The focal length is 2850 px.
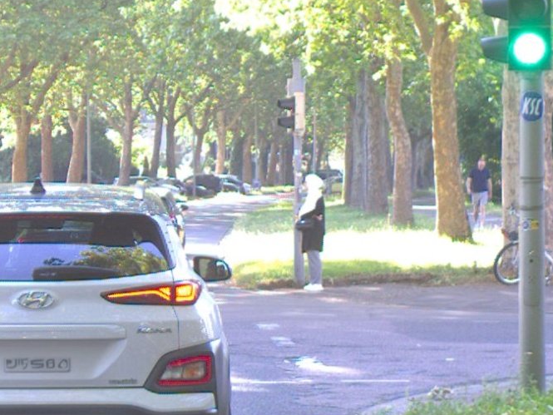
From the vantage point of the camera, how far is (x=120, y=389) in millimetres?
12429

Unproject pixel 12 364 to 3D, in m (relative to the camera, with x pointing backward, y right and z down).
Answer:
(-12.35, -1.15, 0.68)

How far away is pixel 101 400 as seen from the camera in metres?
12.4

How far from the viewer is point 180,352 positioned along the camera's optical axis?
12.5 metres

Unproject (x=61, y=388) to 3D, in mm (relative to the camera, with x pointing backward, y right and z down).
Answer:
(-12380, -935, 786)

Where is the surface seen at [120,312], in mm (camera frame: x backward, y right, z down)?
(-12440, -678, 454)

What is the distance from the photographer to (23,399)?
1237 centimetres

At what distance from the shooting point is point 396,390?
70.9 ft

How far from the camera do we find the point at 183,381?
1242 centimetres

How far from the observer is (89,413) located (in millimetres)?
12227

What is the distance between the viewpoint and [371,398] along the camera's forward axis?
20.7 metres

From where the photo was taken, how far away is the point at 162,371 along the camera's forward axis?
40.9 ft
